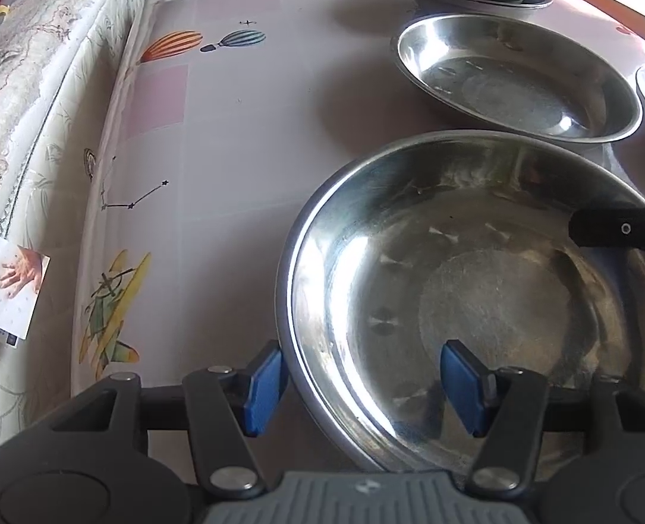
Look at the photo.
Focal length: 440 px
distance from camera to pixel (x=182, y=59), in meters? around 0.363 meters
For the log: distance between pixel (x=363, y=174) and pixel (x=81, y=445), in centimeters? around 15.2 centimeters
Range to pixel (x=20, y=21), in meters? around 0.382 meters
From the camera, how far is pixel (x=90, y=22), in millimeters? around 465 millimeters
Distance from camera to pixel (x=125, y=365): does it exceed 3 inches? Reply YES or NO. YES
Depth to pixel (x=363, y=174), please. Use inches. around 7.3 inches
